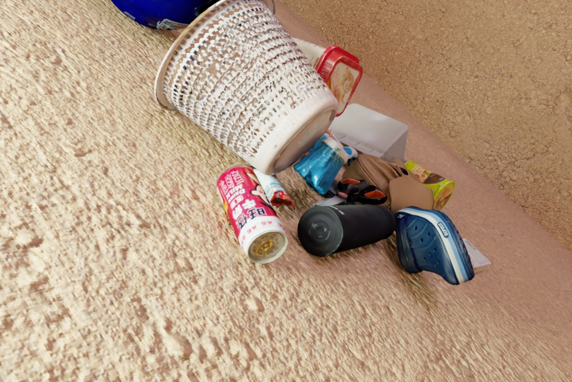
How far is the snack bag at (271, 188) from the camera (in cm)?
82.2
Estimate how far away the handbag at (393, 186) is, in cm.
113.9
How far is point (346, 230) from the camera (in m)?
0.823
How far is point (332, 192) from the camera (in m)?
1.015
